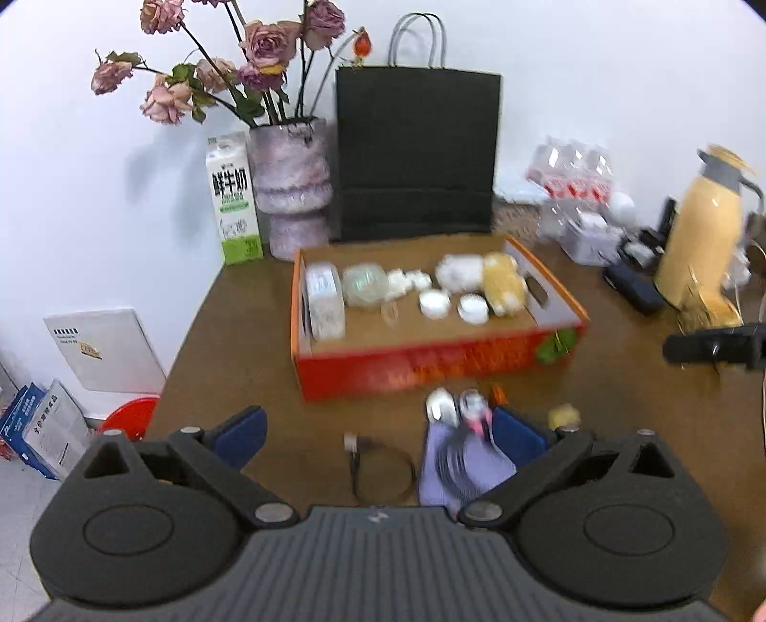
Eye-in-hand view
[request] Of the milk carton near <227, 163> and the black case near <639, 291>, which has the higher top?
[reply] The milk carton is taller.
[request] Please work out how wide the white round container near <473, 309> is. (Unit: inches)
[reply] Close to 1.6 inches.
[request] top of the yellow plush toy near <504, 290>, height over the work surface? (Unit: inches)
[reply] Its top is 2.4 inches up.
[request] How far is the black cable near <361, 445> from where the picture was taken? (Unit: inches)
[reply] About 12.7 inches from the camera.
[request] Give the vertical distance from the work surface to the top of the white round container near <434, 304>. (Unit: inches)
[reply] It reaches 0.7 inches.
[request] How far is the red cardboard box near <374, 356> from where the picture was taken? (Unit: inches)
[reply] 12.9 inches, roughly.
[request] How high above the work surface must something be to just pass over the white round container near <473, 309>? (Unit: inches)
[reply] Its top is 0.8 inches up.
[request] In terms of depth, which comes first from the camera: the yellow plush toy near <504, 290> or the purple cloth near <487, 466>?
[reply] The purple cloth is in front.
